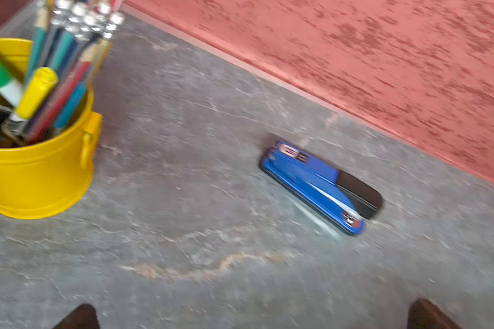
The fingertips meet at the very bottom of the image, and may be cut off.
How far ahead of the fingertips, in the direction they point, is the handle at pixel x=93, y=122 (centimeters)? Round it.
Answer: 16
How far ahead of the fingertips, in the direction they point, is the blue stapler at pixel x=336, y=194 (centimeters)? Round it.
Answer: 25
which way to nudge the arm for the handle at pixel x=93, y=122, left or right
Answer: left
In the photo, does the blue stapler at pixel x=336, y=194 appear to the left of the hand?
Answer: no
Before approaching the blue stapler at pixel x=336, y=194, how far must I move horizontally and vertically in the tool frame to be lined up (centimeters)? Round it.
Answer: right: 10; down: 14
